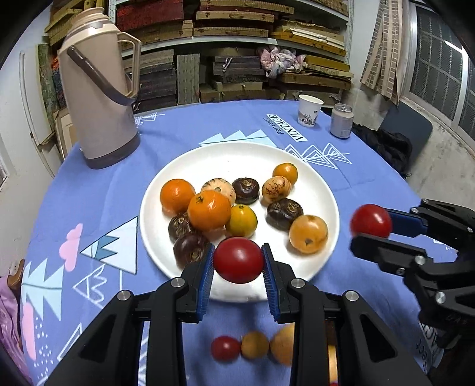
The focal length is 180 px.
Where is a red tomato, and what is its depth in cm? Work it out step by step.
Location: (238, 260)
Edge pixels: (238, 236), (238, 284)
Apparent size = 284 - 236 = 48 px
Actual size ≈ 2.9 cm
Distance from the camera = focal length × actual size / apparent size = 180 × 2.9 / 48 = 10.9 cm
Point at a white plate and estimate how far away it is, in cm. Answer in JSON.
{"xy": [320, 190], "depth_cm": 25.2}
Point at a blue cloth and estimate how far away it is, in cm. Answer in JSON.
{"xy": [89, 207], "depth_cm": 24.8}
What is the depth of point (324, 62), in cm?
104.3
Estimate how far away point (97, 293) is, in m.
0.16
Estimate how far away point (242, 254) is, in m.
0.10
